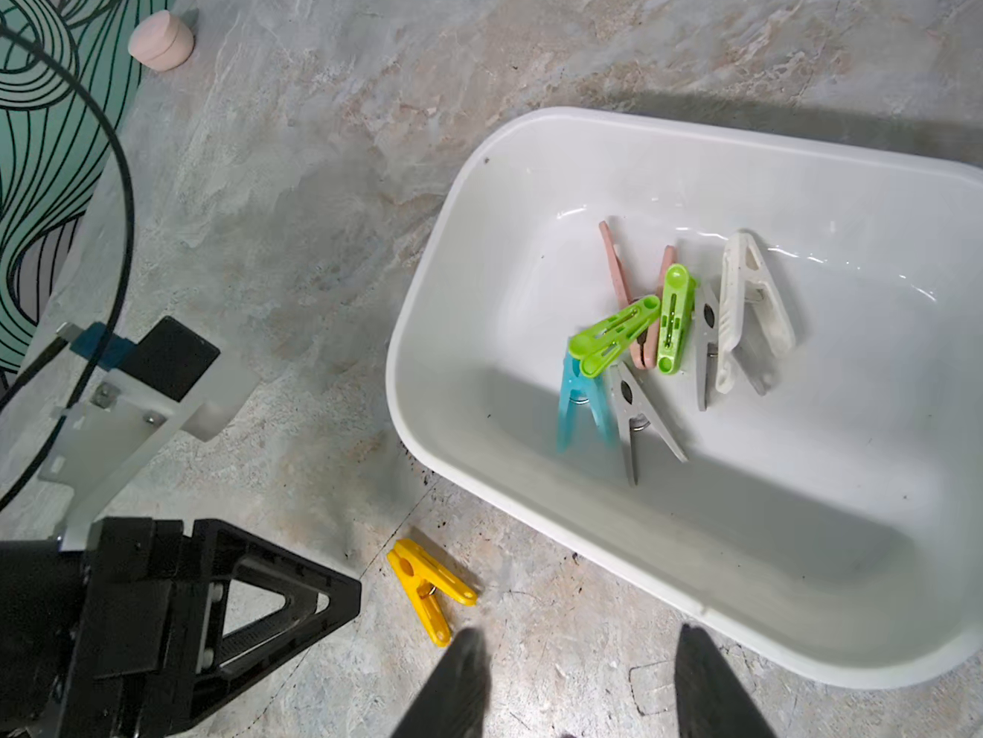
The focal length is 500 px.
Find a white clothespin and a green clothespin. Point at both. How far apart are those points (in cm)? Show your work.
White clothespin: pixel (747, 284), depth ≈ 24.3 cm
Green clothespin: pixel (598, 343), depth ≈ 23.9 cm
Difference across the image ≈ 7.7 cm
Depth difference = 24.3 − 23.9 = 0.4 cm
Straight-line distance = √(difference across the image² + depth difference²) = √(7.7² + 0.4²) = 7.7 cm
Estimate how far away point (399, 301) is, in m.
0.32
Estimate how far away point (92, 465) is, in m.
0.19
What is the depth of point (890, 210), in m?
0.19
